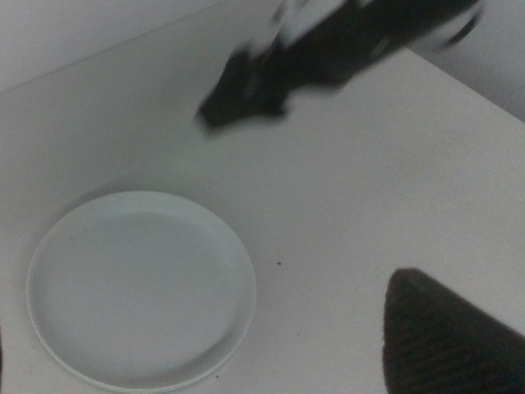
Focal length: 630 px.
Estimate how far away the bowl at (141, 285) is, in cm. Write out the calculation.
True span ~ 19.3 cm
Edges: (27, 292), (256, 292)
Span in pixels = 256 - 27 = 229 px
Depth = focal length * true span / span in pixels = 630 * 19.3 / 229 = 53.1 cm
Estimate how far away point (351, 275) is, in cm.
56.8
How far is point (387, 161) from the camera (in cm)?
66.6
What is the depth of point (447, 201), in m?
0.633
